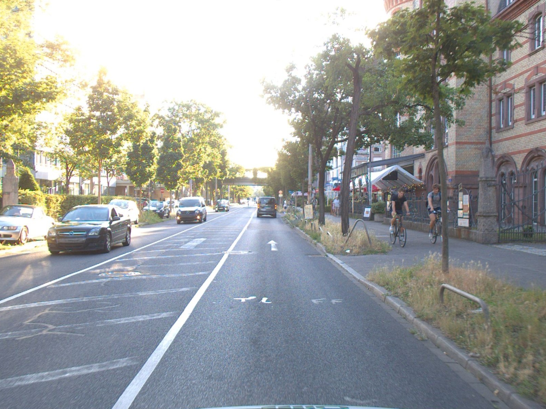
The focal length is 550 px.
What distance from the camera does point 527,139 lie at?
27136mm

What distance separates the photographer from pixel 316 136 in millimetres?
27079

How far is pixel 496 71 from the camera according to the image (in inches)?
425

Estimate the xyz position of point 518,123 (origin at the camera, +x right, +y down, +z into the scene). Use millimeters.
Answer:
(12483, -3924, 27957)

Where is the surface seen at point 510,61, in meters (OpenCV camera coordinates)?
(4.55, -2.61, 10.53)

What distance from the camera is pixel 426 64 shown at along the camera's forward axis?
10.2 m

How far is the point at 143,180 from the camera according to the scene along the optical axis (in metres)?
40.3

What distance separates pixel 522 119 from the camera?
27.7 m

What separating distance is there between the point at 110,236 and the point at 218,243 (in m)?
4.72

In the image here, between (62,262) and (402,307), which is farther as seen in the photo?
(62,262)

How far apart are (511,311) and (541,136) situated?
884 inches

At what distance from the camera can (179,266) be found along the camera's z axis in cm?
1291

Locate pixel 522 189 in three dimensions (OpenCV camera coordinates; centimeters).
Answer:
(1252, -73, 2758)

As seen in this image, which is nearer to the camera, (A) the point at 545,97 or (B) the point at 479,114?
(A) the point at 545,97

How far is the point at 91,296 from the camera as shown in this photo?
867 cm

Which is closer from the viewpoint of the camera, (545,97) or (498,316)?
(498,316)

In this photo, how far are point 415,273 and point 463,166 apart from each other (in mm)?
23329

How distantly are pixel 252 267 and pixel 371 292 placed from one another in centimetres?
408

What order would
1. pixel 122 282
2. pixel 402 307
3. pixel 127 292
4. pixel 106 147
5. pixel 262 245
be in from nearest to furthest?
pixel 402 307 < pixel 127 292 < pixel 122 282 < pixel 262 245 < pixel 106 147

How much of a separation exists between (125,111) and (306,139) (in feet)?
33.7

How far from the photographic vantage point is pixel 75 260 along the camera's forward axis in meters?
14.4

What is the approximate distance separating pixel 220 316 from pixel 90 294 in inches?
107

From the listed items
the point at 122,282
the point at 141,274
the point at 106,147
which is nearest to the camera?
the point at 122,282
